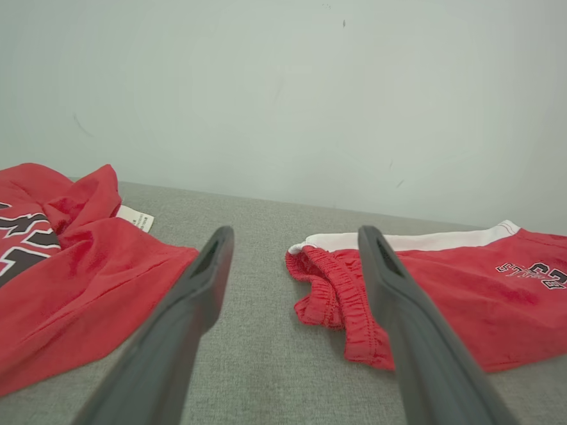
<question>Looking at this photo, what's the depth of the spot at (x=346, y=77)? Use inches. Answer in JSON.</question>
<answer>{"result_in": 19.2}</answer>
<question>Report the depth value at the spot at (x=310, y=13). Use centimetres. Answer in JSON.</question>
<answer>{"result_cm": 44.6}</answer>
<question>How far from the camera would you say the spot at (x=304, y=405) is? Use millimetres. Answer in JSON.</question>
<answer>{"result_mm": 172}</answer>
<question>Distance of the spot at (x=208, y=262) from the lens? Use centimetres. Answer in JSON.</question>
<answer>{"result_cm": 9.1}</answer>
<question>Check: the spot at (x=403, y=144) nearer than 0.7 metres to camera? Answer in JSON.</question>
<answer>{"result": true}</answer>
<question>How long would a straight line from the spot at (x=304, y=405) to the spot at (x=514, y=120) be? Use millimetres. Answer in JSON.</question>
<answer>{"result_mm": 610}</answer>
